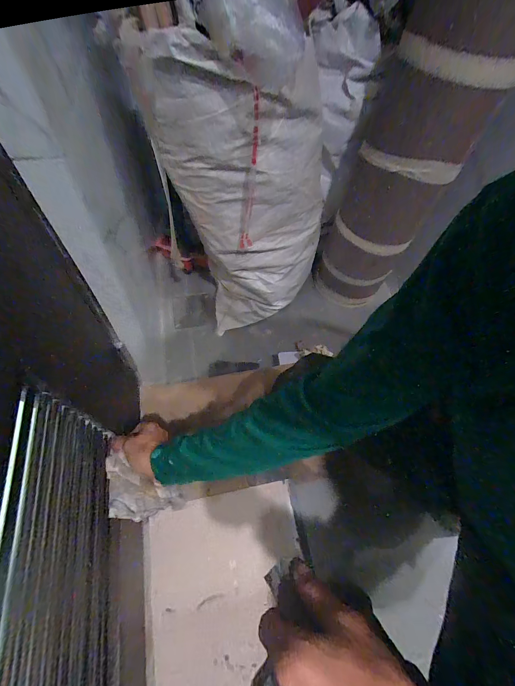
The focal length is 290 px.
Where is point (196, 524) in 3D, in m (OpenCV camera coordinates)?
(-0.127, 0.374, 0.600)

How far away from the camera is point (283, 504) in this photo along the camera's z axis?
0.634 m

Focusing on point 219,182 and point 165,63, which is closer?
point 165,63

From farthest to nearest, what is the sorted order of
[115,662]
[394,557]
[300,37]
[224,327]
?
[224,327], [394,557], [115,662], [300,37]

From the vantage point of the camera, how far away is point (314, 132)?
0.562 m

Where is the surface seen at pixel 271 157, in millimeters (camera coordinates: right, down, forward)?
(25, -331, 520)

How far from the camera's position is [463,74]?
0.452m

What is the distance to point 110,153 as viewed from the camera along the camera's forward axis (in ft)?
1.861

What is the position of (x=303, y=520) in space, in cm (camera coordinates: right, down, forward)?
(9.8, 38.1, 62.6)

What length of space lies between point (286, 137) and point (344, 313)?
0.533 m

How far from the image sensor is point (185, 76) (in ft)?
1.242

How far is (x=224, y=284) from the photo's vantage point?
0.789 m

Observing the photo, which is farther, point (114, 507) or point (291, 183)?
point (291, 183)

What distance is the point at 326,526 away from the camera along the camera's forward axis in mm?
621

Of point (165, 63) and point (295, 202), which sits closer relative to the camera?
point (165, 63)

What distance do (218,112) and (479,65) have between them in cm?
41.0

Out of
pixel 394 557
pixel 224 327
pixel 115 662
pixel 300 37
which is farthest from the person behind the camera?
pixel 224 327

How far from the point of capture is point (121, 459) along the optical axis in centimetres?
48.4

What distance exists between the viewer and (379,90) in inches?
25.20

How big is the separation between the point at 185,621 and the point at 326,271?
0.862 m

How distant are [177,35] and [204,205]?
256 millimetres

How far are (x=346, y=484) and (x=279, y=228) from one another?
1.974 ft

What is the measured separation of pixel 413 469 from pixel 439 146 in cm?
65.3
